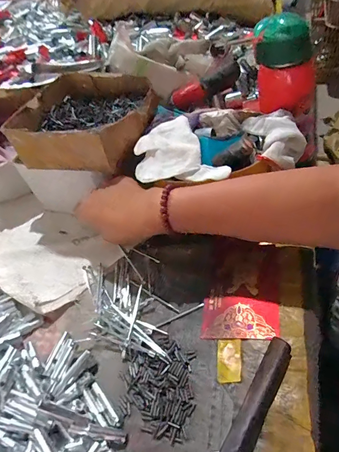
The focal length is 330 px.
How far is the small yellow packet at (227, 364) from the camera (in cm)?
34.8
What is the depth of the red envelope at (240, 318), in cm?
37.8
